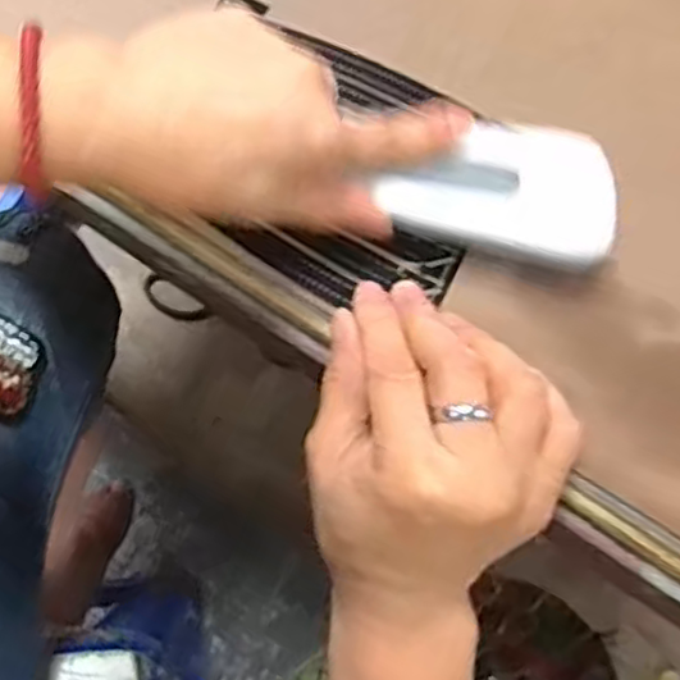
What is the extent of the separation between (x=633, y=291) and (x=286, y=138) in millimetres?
174

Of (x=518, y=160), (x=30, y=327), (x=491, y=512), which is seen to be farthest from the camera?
(x=30, y=327)

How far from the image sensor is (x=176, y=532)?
3.387 ft

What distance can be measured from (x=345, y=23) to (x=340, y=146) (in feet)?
0.411

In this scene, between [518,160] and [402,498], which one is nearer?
[402,498]

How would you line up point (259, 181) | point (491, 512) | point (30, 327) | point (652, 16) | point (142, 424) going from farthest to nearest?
1. point (142, 424)
2. point (30, 327)
3. point (652, 16)
4. point (491, 512)
5. point (259, 181)

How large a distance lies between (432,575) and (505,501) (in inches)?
1.57

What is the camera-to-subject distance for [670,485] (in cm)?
35.9

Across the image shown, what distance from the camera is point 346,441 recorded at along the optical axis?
33.0 cm

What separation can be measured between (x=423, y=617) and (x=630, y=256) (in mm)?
174

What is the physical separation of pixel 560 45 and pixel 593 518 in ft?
0.702

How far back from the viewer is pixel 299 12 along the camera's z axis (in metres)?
0.379

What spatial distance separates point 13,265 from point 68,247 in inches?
1.63

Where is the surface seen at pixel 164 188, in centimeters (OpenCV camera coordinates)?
(-6.1, -5.3, 26.9)

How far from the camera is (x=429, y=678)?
0.339 metres

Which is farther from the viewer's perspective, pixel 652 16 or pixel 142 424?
pixel 142 424

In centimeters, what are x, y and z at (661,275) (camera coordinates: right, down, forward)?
(13.0, -3.1, 38.0)

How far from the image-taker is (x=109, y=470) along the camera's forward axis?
1.006 meters

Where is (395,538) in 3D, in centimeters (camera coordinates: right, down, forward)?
(1.5, 6.7, 31.0)

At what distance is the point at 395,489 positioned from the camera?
0.984 feet

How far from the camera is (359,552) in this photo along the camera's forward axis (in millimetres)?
321

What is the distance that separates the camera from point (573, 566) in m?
0.876

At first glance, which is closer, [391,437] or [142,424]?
[391,437]
